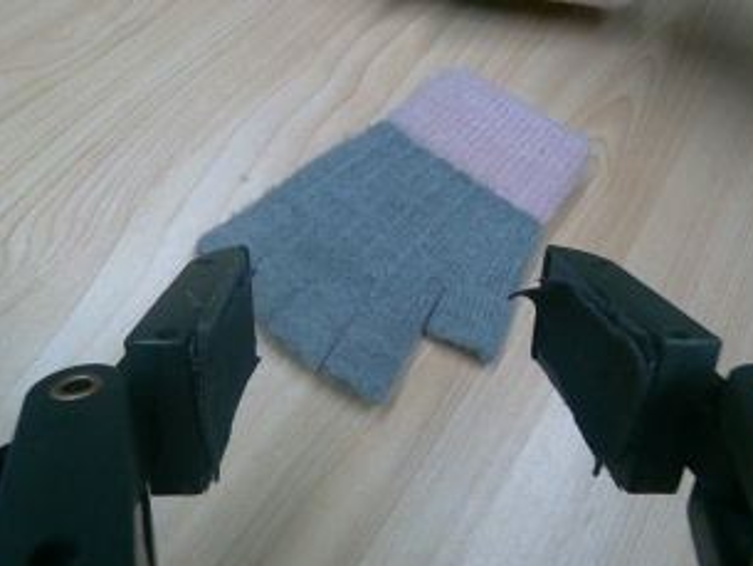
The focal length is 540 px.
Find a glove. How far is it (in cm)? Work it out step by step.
Position in the image: (391, 238)
Edges: (353, 138), (497, 348)
Span in the image = sqrt((497 - 353)^2 + (348 - 138)^2) = 255 px
True span: about 10.6 cm
Depth = focal length * true span / span in the image = 540 * 10.6 / 255 = 22.4 cm
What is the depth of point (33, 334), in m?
0.19
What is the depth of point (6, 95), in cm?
23.2
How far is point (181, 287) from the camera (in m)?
0.09
